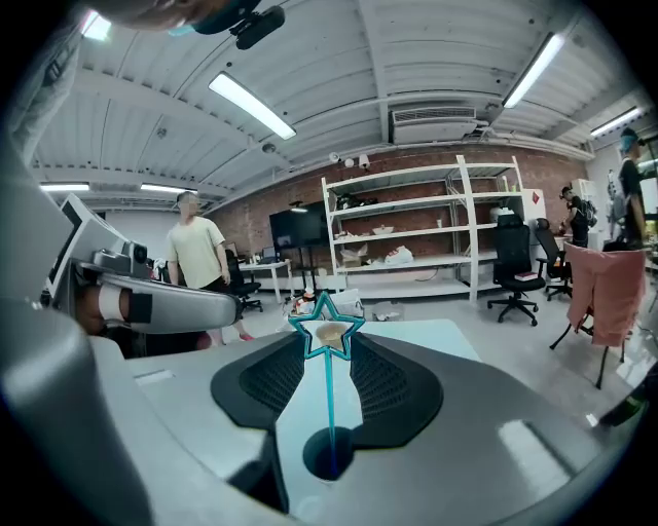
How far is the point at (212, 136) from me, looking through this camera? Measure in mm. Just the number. 1604
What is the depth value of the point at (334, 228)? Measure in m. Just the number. 2.623
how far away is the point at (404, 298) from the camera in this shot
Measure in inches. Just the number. 88.6
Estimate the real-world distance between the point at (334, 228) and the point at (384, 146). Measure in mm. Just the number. 1672
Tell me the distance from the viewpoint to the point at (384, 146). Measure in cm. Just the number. 221.0
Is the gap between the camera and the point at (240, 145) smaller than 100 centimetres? No
